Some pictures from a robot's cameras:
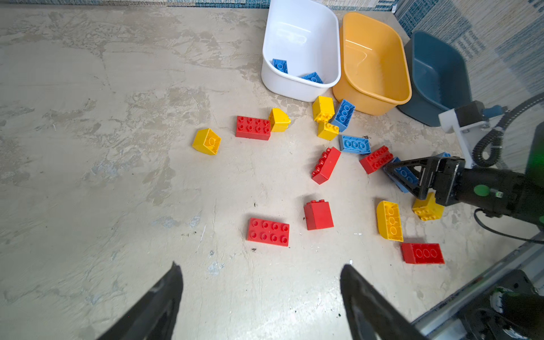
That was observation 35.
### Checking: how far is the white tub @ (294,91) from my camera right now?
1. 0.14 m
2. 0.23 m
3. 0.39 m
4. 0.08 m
3

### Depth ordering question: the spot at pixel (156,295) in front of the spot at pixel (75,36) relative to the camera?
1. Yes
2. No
1

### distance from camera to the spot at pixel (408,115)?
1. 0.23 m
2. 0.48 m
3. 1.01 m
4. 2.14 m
2

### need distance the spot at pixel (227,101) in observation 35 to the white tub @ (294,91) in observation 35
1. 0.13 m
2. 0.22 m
1

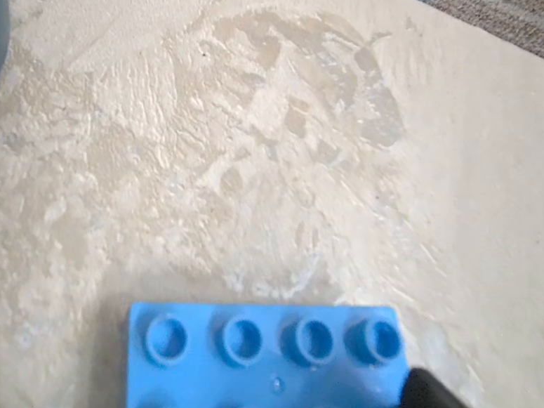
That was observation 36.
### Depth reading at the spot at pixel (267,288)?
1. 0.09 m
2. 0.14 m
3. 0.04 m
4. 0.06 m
2

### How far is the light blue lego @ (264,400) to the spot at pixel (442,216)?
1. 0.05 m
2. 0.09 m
2

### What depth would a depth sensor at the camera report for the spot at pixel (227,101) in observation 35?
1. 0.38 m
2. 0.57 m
1

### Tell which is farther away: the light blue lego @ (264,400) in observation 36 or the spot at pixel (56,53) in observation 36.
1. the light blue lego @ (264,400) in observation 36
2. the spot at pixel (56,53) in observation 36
2

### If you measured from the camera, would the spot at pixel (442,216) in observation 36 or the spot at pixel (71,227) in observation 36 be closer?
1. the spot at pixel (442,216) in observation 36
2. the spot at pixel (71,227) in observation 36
2

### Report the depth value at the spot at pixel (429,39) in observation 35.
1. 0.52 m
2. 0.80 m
1

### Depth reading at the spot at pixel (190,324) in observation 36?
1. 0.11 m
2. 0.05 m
1

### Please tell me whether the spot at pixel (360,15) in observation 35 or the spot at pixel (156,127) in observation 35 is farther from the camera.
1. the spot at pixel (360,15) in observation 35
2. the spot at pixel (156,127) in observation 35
1

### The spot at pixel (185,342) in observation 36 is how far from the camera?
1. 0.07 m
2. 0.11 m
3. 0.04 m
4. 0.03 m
2

